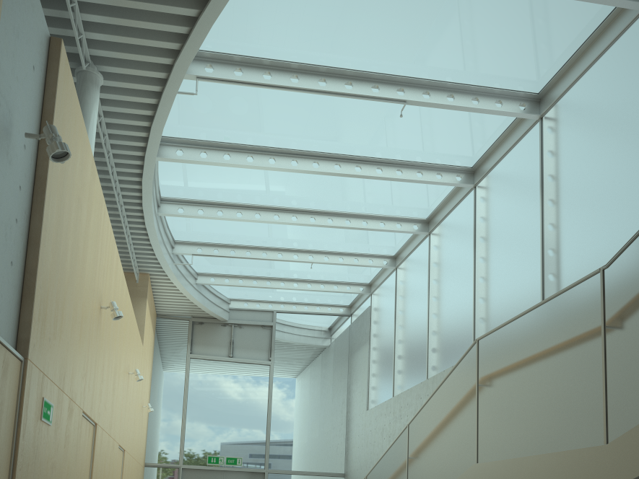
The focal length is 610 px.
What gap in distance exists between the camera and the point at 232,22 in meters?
6.81

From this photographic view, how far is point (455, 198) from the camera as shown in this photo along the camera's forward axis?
33.2ft

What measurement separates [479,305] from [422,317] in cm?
214

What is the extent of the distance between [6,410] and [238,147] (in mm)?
6018

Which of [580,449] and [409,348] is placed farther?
[409,348]

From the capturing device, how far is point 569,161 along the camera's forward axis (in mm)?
7146

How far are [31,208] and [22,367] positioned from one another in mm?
979

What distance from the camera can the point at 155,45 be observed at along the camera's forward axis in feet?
20.6

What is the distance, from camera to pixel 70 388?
475 cm

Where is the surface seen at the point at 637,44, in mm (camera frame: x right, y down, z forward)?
(2934, -1710, 6436)

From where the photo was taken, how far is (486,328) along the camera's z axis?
8.25 m

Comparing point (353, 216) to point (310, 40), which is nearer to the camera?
point (310, 40)

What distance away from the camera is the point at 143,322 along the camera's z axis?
1150cm

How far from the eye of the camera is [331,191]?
1007 cm

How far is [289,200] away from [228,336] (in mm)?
5561

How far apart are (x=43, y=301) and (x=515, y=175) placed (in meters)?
6.19

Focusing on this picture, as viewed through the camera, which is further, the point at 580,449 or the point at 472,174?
the point at 472,174

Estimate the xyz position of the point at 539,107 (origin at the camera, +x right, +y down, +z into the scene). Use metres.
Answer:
(2.60, -1.48, 8.02)

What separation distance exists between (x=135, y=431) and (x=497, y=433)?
7901mm

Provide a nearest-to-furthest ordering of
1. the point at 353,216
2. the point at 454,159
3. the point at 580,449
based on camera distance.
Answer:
the point at 580,449, the point at 454,159, the point at 353,216

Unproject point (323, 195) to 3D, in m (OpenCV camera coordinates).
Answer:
(0.07, -0.63, 10.20)

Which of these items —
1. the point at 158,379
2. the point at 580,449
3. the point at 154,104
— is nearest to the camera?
the point at 580,449

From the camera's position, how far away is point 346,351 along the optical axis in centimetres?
1524
